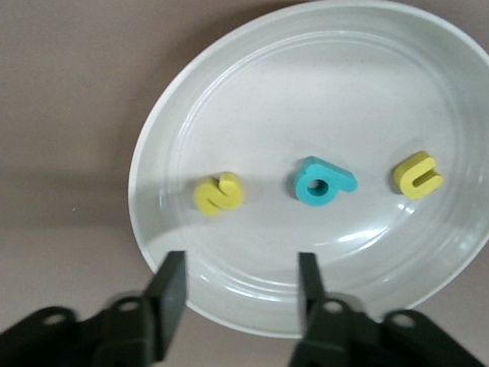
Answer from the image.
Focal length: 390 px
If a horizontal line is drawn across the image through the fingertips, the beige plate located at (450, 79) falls above it.
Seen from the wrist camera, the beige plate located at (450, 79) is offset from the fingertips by 4 inches right.
